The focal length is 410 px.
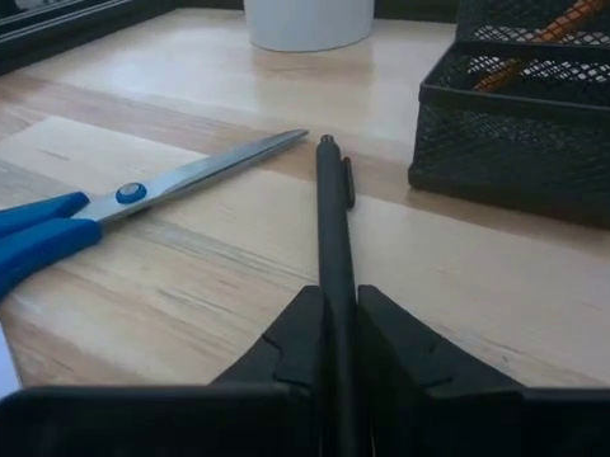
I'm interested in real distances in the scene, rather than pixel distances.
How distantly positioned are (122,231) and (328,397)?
0.381ft

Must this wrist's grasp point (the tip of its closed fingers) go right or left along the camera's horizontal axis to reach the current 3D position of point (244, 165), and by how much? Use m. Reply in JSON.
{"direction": "left", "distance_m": 0.036}

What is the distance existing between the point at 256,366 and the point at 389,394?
2.5 cm

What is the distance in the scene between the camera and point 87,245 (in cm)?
15.6

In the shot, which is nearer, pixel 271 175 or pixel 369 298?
pixel 369 298

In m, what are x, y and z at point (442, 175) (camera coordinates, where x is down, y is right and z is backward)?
(-0.020, 0.053, -0.160)

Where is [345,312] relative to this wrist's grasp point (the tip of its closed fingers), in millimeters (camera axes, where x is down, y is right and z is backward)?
(1, 0, 13)

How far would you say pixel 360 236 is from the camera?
0.150 metres

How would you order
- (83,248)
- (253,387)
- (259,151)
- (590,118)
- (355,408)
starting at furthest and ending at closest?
(259,151)
(83,248)
(590,118)
(355,408)
(253,387)

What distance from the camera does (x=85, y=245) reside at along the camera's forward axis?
0.511ft

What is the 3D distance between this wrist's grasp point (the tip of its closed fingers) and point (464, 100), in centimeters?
8.8

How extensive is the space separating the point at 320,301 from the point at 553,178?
0.334ft

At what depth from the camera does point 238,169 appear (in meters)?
0.186

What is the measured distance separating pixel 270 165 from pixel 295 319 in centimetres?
11.4

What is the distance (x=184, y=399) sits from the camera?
35 millimetres

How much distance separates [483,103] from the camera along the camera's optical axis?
0.471ft

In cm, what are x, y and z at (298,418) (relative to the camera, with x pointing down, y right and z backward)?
(1.8, -0.1, -3.9)

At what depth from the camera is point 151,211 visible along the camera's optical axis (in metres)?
0.171

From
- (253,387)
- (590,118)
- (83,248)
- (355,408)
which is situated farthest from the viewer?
(83,248)

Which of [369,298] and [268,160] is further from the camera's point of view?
[268,160]

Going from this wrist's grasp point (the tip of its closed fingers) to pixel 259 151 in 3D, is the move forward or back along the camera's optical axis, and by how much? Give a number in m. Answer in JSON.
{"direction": "forward", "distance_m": 0.073}

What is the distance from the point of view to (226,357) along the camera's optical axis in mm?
115

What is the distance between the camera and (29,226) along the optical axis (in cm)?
15.8

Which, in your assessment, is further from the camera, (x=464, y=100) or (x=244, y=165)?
(x=244, y=165)

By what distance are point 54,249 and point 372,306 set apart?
123 millimetres

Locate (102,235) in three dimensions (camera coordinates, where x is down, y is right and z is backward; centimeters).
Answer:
(0.3, -8.0, -16.0)

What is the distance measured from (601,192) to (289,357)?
12.9cm
